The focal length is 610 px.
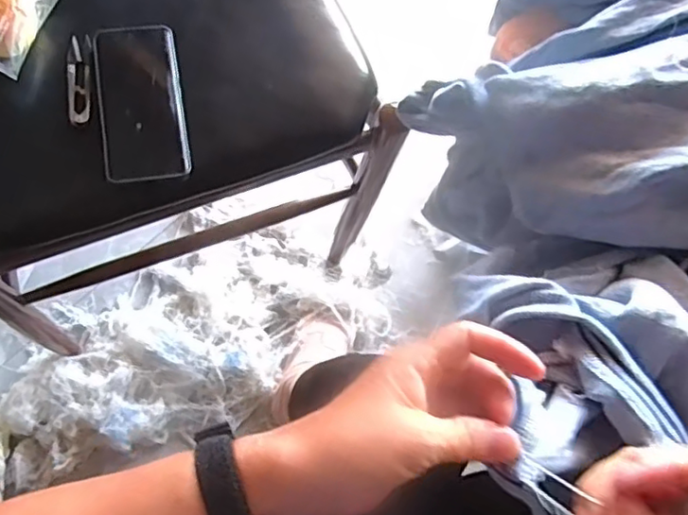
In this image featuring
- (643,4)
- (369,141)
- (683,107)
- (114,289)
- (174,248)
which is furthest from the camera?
(114,289)

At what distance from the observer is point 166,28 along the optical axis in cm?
56.3

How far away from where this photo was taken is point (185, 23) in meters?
0.569

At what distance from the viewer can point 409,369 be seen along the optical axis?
0.329m

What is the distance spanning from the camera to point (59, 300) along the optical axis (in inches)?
34.03

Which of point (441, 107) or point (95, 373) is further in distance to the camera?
point (95, 373)

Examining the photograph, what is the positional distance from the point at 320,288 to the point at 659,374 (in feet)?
1.979

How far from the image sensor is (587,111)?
420 mm

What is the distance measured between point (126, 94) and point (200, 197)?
0.386ft

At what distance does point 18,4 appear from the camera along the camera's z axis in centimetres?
51.9

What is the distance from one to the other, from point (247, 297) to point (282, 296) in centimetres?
5.3

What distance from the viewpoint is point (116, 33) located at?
1.814 ft

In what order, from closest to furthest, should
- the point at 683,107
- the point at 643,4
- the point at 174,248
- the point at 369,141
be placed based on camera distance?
the point at 683,107
the point at 643,4
the point at 369,141
the point at 174,248

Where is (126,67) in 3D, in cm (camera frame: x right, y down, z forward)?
(-20.7, -17.8, 54.1)

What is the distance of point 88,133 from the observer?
52.3 cm

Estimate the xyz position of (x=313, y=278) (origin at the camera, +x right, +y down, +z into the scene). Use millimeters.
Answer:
(-56, 32, 947)

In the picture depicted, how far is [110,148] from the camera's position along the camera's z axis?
20.37 inches

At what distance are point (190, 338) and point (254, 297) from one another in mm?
116

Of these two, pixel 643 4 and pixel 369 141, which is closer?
pixel 643 4

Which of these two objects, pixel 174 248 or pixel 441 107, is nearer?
pixel 441 107

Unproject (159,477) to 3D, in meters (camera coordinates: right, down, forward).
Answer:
(-0.094, 0.110, 0.293)

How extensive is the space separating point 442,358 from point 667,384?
12.9 cm

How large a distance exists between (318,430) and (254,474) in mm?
39
